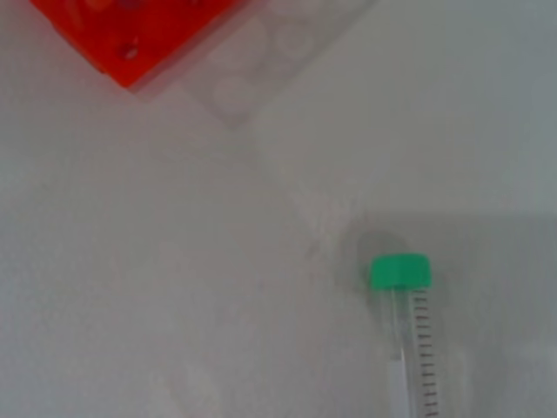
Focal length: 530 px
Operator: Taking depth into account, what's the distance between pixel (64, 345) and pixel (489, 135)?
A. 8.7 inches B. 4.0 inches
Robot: A
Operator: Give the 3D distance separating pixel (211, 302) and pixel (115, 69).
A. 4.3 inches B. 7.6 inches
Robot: A
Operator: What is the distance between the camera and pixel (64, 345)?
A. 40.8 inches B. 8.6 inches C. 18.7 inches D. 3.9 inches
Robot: B
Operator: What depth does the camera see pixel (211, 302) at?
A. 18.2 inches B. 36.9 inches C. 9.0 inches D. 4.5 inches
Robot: C
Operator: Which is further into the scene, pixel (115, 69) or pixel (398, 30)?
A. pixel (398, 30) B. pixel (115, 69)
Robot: A
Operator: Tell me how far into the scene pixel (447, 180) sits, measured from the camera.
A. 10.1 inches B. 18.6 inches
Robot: A
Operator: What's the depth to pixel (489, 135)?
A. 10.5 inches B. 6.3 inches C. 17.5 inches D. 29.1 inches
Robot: A
